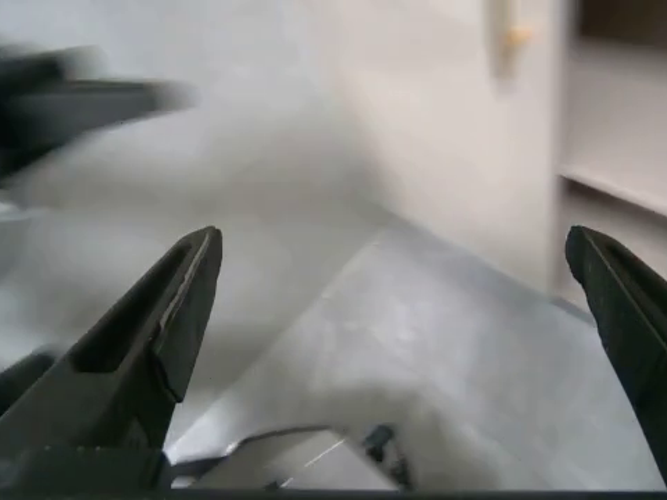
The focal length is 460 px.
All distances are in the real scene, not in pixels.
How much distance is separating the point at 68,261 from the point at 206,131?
0.896ft

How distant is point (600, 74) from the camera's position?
1.877 feet

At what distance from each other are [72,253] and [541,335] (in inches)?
30.91

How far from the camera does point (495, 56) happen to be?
1.467ft

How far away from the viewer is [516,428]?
0.749 meters

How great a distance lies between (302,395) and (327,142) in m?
0.509

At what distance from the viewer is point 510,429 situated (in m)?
0.750

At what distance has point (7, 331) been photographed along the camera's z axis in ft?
2.231

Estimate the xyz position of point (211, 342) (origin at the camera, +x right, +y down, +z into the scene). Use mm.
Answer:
(-241, 185, 930)

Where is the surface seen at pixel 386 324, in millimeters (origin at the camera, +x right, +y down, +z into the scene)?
(115, 157, 959)

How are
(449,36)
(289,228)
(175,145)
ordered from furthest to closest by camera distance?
(289,228), (175,145), (449,36)

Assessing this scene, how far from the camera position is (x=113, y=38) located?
0.565 m

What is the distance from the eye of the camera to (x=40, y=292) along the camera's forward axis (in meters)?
0.677

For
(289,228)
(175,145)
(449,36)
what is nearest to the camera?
(449,36)

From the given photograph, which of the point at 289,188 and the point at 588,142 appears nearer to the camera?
the point at 588,142

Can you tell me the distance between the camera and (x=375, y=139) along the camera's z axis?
2.577ft

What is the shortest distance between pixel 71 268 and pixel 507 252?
67.1cm

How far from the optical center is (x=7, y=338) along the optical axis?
685 mm

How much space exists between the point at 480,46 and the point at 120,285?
62.7 centimetres

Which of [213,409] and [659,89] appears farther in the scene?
[213,409]

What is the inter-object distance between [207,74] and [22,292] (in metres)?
0.400

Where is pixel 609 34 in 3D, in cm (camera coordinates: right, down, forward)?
(38.7, -30.3, 60.7)

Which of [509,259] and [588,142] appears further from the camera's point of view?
[509,259]
